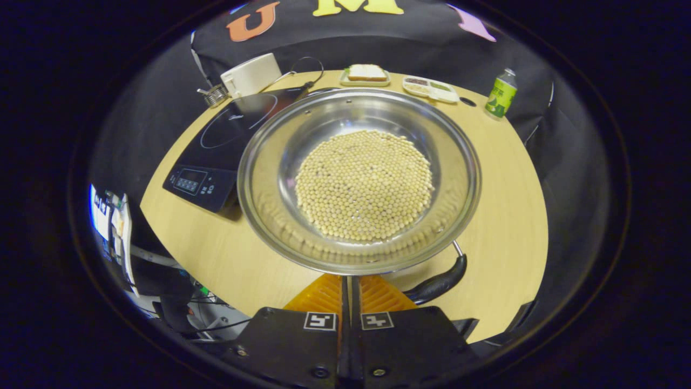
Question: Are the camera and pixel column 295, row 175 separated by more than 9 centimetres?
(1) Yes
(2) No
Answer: 1

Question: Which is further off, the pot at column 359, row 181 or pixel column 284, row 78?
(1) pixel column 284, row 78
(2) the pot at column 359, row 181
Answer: 1

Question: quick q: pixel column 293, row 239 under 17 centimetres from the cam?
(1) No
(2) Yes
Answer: 2

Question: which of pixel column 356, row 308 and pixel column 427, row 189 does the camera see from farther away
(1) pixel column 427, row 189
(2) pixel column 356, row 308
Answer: 1

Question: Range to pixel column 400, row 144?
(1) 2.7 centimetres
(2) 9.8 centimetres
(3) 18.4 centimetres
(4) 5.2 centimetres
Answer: 3

